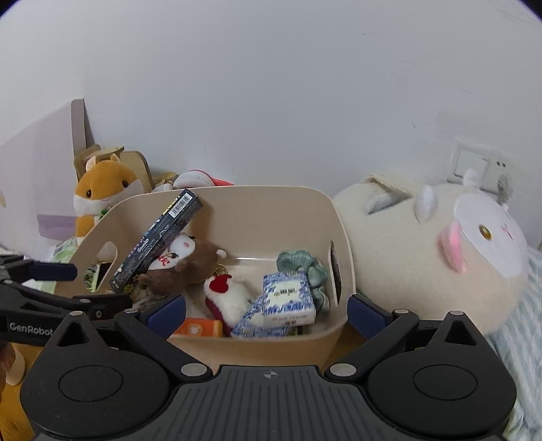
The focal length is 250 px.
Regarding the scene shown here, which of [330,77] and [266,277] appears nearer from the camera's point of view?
[266,277]

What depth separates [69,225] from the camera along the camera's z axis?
0.549m

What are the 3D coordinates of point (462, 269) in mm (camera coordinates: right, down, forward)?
(169, 29, 174)

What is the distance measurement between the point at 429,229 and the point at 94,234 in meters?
0.385

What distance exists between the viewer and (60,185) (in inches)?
19.51

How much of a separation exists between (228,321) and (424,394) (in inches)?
9.01

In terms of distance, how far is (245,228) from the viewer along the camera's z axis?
0.347 meters

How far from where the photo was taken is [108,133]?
0.474m

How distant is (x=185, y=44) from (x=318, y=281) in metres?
0.438

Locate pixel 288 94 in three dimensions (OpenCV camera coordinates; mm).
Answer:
(30, -231, 366)

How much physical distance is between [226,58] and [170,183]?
26.9 centimetres

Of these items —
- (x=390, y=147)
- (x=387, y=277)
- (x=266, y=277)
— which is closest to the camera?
(x=387, y=277)

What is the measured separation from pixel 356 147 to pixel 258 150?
0.174 metres

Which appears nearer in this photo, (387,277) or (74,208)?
(387,277)

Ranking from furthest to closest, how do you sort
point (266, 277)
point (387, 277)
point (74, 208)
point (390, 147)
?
1. point (390, 147)
2. point (74, 208)
3. point (266, 277)
4. point (387, 277)

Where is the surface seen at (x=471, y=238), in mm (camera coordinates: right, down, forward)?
(196, 1, 189)

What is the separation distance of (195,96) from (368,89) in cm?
29.9

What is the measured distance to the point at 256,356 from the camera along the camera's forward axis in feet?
0.579

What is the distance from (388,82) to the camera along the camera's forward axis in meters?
0.312

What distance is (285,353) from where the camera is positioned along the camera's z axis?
17.1 cm

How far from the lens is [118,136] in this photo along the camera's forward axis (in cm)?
47.4

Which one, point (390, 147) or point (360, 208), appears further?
point (390, 147)

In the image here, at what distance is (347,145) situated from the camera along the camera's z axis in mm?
398
